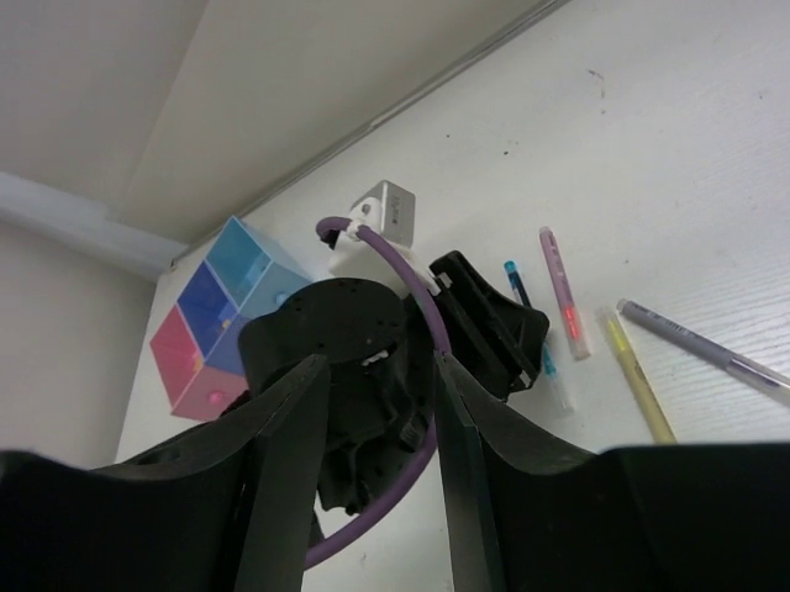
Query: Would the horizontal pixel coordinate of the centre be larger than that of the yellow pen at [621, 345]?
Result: no
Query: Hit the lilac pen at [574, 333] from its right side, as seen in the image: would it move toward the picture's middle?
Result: yes
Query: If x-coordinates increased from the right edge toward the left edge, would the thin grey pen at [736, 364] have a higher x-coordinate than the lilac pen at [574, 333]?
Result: no
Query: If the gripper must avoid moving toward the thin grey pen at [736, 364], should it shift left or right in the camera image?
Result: left
